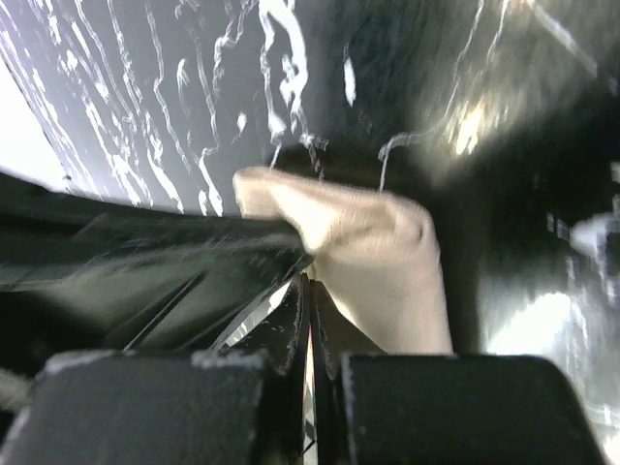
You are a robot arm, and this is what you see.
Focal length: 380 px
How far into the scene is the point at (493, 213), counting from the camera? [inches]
I'd estimate 3.6 in.

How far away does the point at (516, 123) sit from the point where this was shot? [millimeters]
About 78 mm.

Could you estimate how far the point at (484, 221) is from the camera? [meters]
I'd estimate 0.096 m.

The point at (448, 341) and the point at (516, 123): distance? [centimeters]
~7.7 cm

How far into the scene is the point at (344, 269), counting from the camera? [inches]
About 4.7 in.

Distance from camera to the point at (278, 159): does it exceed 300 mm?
No.

